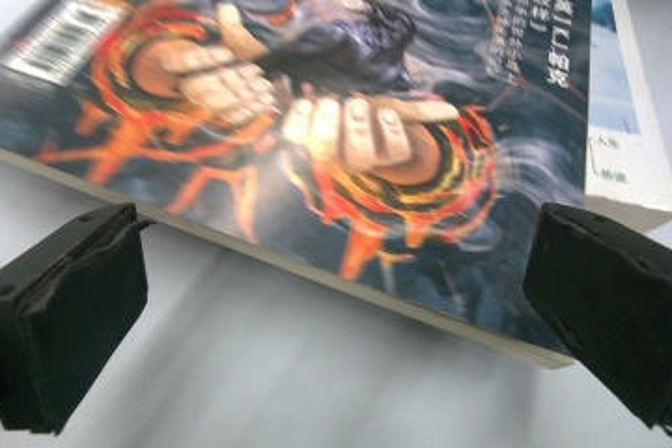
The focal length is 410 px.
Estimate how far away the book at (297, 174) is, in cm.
12.1
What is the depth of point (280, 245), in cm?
9.4
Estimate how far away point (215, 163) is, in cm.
10.2
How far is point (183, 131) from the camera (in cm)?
10.4
